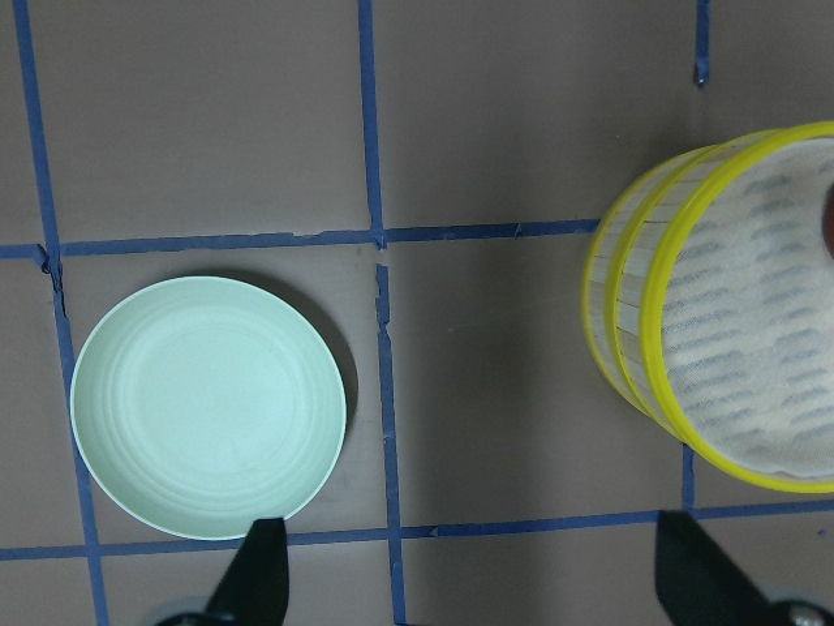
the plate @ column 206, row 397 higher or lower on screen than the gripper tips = higher
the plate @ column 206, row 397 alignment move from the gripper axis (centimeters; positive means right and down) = (-18.0, 4.0)
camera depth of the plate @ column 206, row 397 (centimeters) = 46.7
